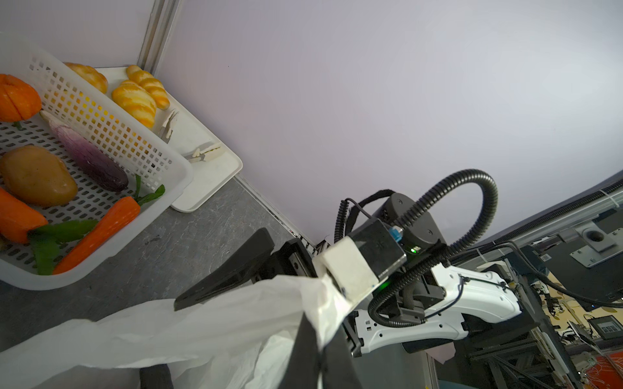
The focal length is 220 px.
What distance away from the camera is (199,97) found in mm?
640

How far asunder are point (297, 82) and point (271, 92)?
3.00 inches

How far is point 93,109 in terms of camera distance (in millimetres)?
385

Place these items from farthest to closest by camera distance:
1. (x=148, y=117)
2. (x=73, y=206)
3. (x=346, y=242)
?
(x=148, y=117) > (x=73, y=206) > (x=346, y=242)

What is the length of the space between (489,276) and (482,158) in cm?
31.2

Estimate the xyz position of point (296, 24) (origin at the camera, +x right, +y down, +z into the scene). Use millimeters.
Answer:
(-45, -365, 512)

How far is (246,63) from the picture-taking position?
0.572m

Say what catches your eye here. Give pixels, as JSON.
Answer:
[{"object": "film", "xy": [318, 336]}]

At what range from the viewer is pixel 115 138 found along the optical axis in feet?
1.325

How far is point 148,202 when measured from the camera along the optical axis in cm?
41.0

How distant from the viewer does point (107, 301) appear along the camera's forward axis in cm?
32.3

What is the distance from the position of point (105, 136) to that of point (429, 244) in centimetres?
54.6

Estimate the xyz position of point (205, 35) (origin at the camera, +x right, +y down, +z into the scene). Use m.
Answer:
(-0.284, -0.377, 0.564)

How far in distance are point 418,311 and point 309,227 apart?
518 mm

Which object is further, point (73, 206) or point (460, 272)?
point (73, 206)

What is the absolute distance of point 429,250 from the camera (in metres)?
0.212

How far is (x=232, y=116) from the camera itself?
0.641 metres

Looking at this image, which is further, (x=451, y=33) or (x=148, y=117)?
(x=148, y=117)
